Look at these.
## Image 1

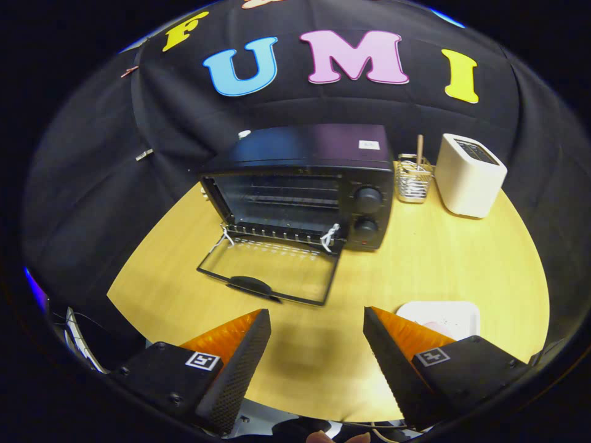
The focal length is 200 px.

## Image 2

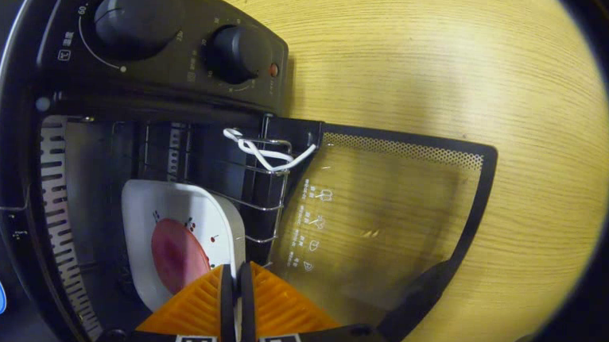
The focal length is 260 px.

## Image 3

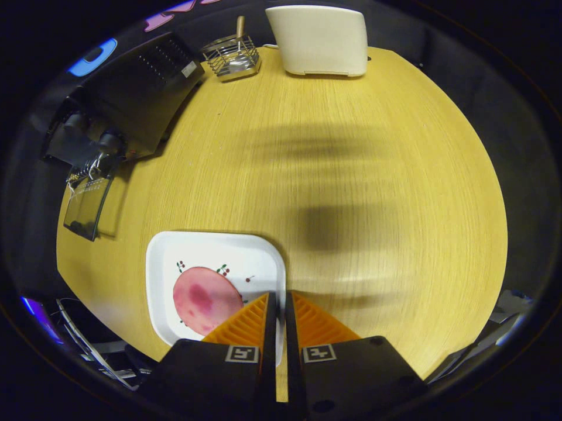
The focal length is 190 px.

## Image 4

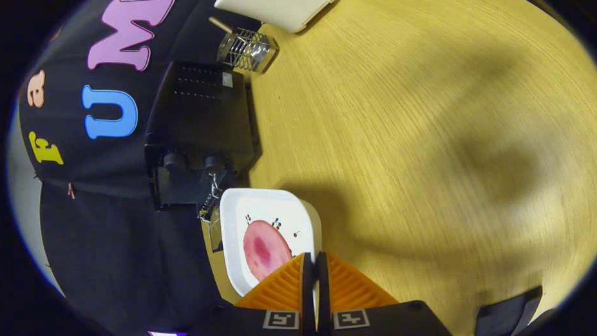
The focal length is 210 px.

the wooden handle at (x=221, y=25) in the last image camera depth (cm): 33
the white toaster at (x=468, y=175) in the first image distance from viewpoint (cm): 29
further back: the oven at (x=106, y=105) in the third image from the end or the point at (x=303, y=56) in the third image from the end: point at (x=303, y=56) in the third image from the end
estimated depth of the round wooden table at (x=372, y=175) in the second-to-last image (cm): 15
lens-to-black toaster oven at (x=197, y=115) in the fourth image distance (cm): 31
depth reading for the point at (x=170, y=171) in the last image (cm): 28
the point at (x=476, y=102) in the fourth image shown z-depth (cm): 10
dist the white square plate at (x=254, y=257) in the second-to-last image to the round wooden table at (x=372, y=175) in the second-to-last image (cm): 13
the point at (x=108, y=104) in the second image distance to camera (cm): 8
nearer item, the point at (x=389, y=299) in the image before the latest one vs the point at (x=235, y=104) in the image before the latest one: point at (x=389, y=299) in the image before the latest one
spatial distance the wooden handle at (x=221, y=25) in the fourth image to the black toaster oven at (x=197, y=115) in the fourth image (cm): 25
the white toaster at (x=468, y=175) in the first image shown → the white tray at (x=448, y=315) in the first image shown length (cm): 32
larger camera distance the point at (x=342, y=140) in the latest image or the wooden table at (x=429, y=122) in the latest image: point at (x=342, y=140) in the latest image
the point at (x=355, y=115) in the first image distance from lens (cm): 62
